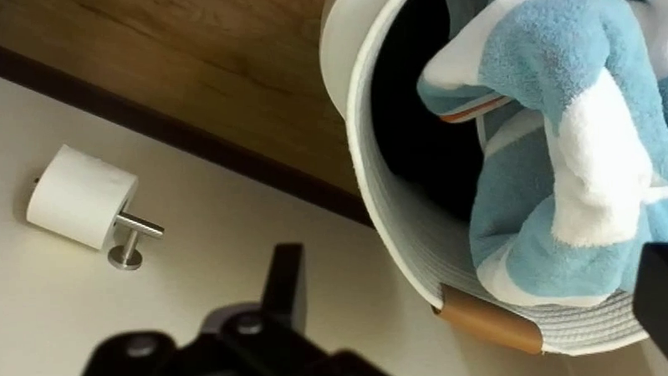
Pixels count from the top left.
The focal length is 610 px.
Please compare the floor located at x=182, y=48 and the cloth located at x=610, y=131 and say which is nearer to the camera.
the cloth
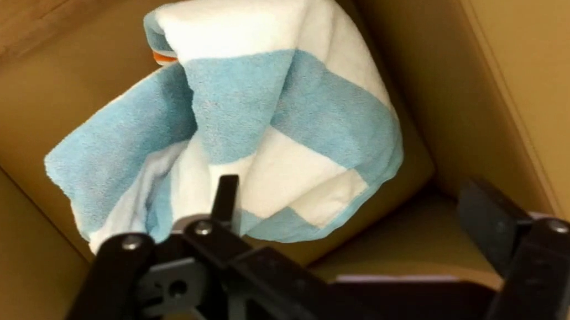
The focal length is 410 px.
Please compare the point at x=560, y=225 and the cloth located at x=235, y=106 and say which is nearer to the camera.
the point at x=560, y=225
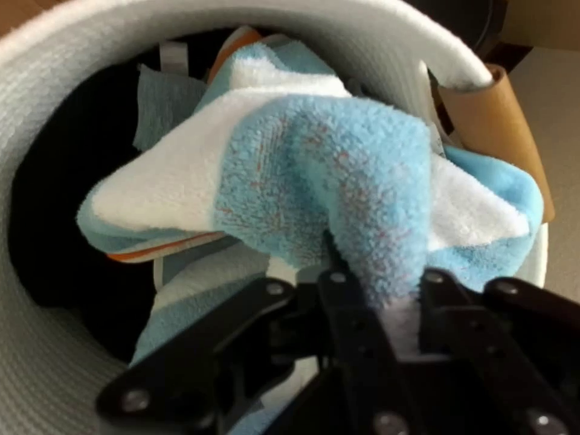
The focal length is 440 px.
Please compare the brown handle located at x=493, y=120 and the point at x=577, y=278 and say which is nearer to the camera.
the brown handle located at x=493, y=120
